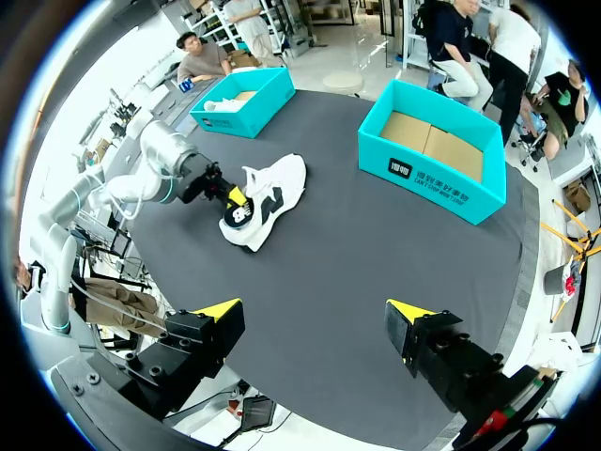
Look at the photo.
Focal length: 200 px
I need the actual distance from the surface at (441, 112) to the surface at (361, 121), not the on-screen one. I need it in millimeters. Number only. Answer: 277
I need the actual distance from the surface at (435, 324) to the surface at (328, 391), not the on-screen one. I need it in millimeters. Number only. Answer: 444
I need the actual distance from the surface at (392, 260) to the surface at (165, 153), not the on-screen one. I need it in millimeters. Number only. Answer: 640
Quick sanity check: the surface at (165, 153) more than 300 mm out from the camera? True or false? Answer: true
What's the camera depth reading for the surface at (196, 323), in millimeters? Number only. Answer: 64
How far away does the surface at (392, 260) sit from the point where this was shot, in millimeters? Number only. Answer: 425
